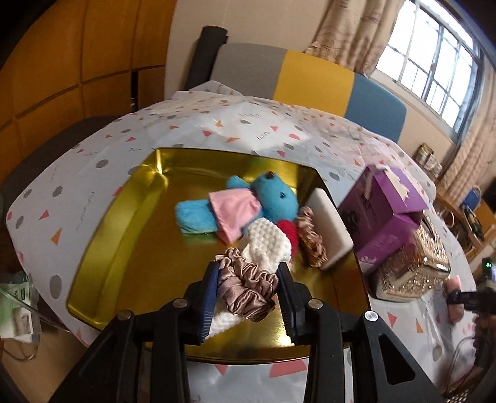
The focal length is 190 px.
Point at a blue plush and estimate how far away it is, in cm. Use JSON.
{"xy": [195, 217], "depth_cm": 22.0}
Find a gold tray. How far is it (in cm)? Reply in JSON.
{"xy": [138, 263], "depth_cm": 19.3}
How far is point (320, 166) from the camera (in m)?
0.447
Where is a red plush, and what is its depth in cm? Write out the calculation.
Location: (286, 225)
Endpoints: (283, 219), (297, 247)
Size in the image = sqrt((297 - 283)**2 + (247 - 219)**2) = 31 px
True size ~ 3.7 cm
Depth = focal length * true size / size in the image = 190 * 3.7 / 31 = 22.7 cm
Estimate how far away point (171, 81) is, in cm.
112.9
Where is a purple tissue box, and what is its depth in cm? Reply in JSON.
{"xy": [381, 223], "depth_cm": 17.2}
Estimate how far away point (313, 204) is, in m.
0.258
